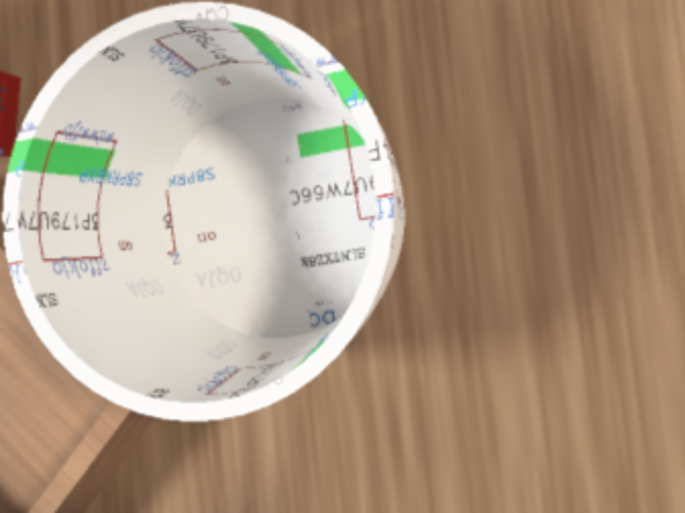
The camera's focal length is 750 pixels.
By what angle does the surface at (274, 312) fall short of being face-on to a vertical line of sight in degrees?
0
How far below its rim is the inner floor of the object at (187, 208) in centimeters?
6.9
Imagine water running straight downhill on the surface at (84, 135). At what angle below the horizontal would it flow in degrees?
84
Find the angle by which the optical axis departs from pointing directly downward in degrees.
14
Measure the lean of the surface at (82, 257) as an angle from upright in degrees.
6
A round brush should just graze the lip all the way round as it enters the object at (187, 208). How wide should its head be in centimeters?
10.1
